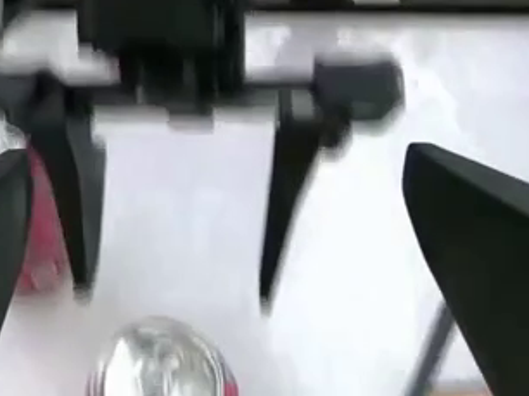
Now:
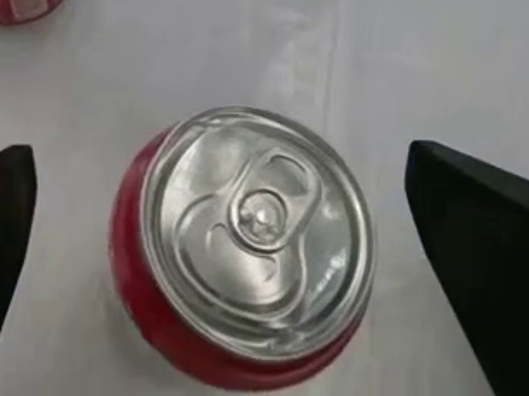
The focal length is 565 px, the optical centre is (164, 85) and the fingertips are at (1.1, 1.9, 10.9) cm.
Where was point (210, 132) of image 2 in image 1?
[128, 340]
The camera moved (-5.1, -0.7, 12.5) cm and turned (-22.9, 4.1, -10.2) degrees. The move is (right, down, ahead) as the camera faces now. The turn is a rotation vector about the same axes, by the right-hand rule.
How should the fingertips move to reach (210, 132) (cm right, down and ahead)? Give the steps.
Match in image 1: (128, 340)
Lens distortion: small
Corrected for the turn = (128, 340) rotated by (22.9, -4.1, 10.2) degrees = (70, 88)
Parallax in x = 70 − 210 = -140 px
Pixels from centre = 70 − 164 = -94 px
Depth = (focal length × move right − pixels from centre × move ahead) ÷ parallax = (565 × (-5.1) − (-94) × 12.5) ÷ (-140) = (-2881.5 − (-1175)) ÷ (-140) = -1706.5 ÷ (-140) = 12.2 cm
Right of the camera = (x − centre x) × depth ÷ focal length = (210 − 164) × 12.2 ÷ 565 = 1.0 cm
Down from the camera = (y − centre y) × depth ÷ focal length = (132 − 85) × 12.2 ÷ 565 = 1.0 cm
From the fingertips = (right, down, depth) − fingertips = (1.0, 1.0, 12.2) − (1.1, 1.9, 10.9) = (-0.1, -0.9, 1.3) cm
Between the fingers? maybe
